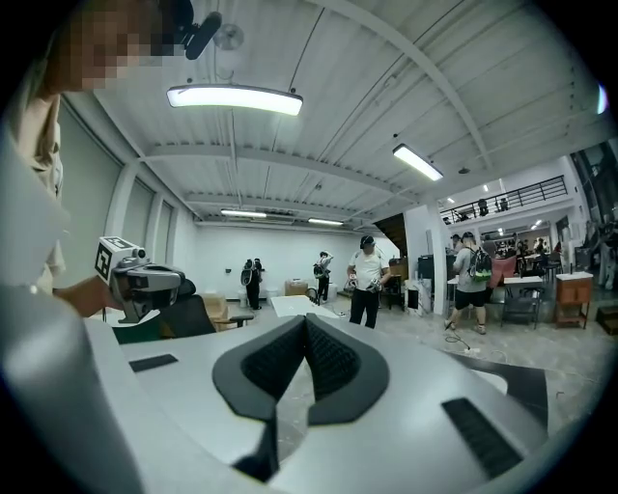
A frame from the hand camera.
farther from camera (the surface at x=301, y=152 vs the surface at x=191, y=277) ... surface at x=191, y=277
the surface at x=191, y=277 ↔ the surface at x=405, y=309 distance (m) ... 5.94
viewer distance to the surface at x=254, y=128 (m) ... 1.50
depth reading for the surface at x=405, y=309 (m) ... 2.99
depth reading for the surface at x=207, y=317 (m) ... 1.21
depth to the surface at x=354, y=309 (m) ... 2.08
